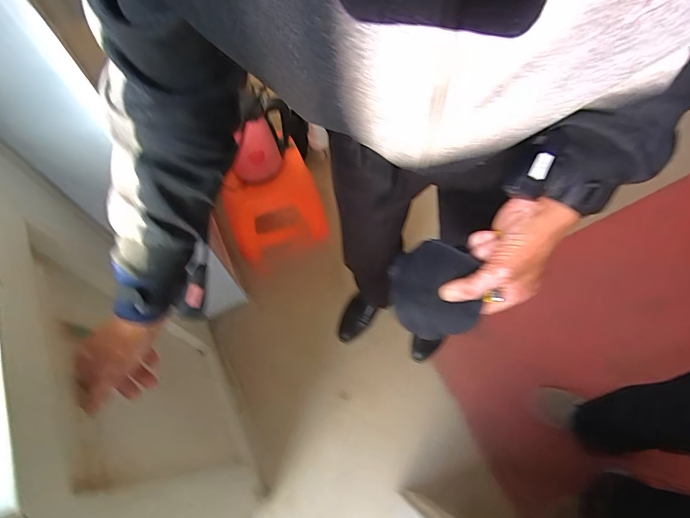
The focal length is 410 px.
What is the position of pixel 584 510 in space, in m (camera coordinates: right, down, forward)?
(0.657, 0.692, 1.147)

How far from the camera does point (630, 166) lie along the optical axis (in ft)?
1.232

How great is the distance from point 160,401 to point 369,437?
0.595 metres

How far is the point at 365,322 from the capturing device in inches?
53.20

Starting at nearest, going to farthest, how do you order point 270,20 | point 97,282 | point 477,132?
point 270,20 < point 477,132 < point 97,282

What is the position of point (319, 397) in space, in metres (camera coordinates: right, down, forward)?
(-0.080, 0.435, 1.301)

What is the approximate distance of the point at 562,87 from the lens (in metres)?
0.274

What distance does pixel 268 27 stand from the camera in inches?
9.98

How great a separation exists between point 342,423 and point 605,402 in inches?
27.89

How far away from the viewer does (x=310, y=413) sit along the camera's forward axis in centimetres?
128.7

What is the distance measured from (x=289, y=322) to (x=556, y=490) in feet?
3.155

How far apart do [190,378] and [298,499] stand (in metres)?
0.445

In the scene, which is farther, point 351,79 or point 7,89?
point 7,89

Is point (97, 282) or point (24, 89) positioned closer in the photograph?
point (97, 282)

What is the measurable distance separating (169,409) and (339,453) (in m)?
0.492

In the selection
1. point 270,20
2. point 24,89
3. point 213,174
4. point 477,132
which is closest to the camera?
point 270,20

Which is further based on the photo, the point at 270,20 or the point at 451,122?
the point at 451,122

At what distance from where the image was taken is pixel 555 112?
307 millimetres

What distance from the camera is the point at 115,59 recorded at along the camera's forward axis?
0.318m

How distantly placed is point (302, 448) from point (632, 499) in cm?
90.6

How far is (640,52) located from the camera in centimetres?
25.1

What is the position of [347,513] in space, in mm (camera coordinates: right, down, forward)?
(7, 689, 1130)

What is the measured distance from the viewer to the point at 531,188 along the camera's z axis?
1.303 ft
